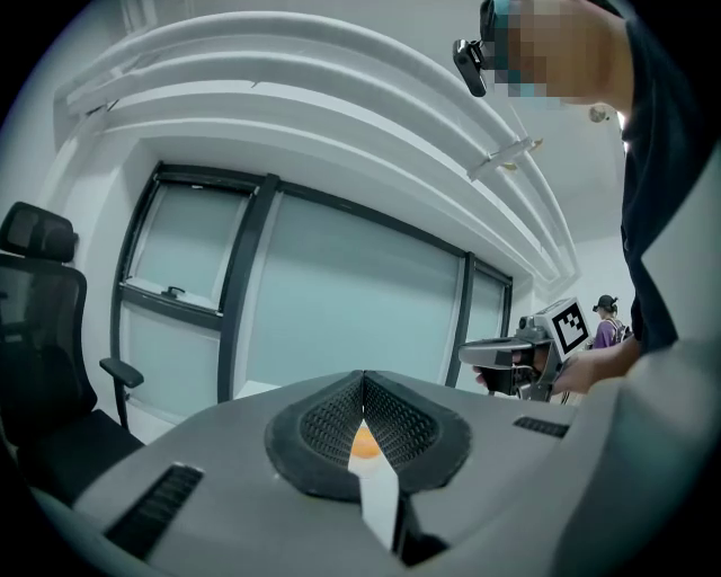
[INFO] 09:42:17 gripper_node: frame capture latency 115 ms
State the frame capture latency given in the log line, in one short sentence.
The frame capture latency was 115 ms.
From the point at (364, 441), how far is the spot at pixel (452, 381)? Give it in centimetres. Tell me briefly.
About 136.7 centimetres.
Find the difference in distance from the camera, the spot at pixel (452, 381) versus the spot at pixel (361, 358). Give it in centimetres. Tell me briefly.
Estimated 19.1 centimetres.
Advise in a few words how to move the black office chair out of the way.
Push it gently by its backrest.
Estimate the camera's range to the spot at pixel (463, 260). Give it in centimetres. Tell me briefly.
147.7 centimetres or so.
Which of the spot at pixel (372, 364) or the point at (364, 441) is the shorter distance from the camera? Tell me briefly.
Should be the point at (364, 441).
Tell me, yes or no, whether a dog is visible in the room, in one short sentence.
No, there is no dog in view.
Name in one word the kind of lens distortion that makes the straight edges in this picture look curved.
Fisheye
